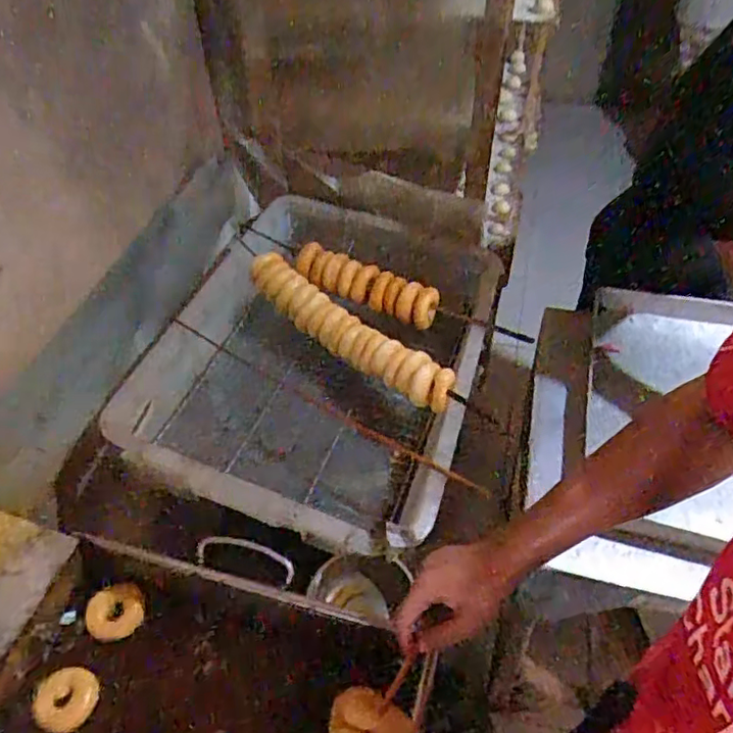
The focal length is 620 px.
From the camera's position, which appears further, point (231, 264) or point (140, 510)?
point (231, 264)

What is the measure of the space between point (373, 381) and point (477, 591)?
436 millimetres

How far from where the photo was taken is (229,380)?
1.032m

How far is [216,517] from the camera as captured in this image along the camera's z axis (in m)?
0.830

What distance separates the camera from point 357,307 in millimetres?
1092

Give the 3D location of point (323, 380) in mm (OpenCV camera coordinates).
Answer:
(-70, 22, 1011)

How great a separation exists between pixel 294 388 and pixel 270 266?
0.229m

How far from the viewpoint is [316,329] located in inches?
41.35

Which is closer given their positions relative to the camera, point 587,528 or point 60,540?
point 587,528

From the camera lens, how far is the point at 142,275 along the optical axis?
0.973 metres

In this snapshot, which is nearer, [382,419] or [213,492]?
[213,492]

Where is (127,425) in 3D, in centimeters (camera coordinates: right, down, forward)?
(-34.7, 8.5, 90.6)

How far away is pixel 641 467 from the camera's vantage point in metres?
0.593

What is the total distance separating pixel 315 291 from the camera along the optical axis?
1077mm

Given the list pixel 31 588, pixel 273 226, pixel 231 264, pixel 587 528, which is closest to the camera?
pixel 587 528

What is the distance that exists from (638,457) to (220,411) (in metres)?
0.649

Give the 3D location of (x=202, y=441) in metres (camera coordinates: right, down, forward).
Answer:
(-0.258, 0.118, 0.983)

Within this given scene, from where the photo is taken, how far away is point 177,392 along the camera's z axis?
3.335 feet

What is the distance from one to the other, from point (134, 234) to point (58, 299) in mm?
144

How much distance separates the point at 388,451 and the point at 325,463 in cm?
10.1

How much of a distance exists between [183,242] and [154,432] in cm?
30.2

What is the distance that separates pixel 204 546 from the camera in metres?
0.758

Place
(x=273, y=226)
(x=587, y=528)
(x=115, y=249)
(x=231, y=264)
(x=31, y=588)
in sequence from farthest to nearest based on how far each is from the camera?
(x=273, y=226), (x=231, y=264), (x=115, y=249), (x=31, y=588), (x=587, y=528)
